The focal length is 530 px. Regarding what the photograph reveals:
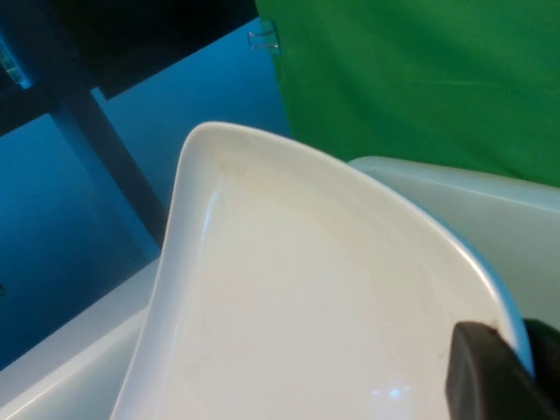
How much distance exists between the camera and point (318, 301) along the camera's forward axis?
17.5 centimetres

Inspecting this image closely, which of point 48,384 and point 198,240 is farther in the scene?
point 48,384

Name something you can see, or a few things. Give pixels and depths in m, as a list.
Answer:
- plate (300, 304): 0.180 m

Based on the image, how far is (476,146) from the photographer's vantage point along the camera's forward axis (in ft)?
1.290

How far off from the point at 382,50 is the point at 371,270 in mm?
292

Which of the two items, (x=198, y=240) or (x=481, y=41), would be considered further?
(x=481, y=41)

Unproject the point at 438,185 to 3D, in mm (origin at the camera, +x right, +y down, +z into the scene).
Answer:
(121, -19, 399)

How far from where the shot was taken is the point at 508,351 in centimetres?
9.0

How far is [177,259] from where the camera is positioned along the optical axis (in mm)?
221

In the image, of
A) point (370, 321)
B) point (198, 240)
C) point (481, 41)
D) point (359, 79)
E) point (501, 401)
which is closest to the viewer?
point (501, 401)

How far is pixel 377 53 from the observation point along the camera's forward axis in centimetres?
41.6

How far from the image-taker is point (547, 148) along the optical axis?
0.348 metres

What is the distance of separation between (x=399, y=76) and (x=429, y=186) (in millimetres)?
89

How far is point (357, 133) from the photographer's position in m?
0.490

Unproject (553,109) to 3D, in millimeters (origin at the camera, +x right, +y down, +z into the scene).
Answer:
(172, -63, 328)

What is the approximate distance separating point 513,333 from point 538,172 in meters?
0.307

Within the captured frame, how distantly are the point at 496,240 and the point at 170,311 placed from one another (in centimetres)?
25.3

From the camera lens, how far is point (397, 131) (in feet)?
1.470
